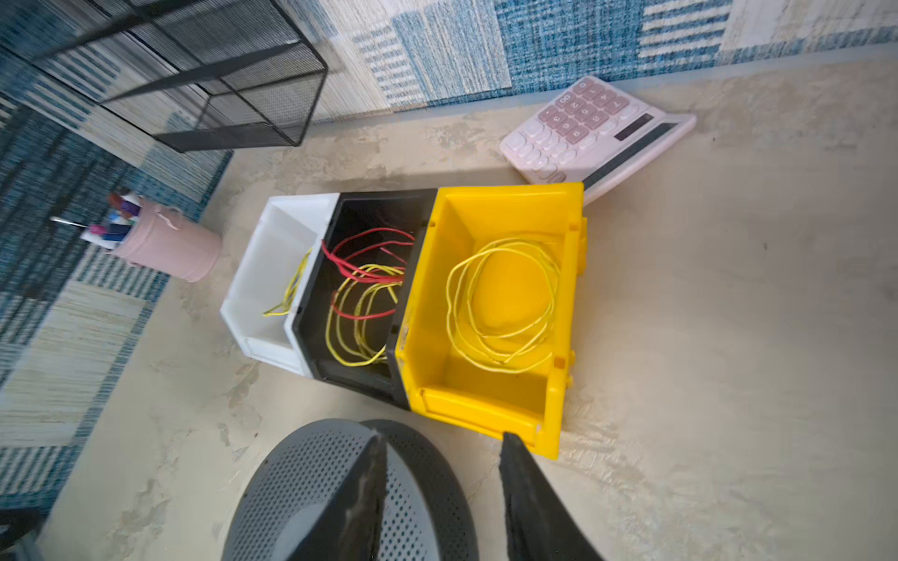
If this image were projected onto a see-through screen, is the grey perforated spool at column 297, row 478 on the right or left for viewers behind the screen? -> right
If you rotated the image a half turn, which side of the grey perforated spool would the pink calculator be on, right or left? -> left
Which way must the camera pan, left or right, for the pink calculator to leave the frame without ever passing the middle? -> left
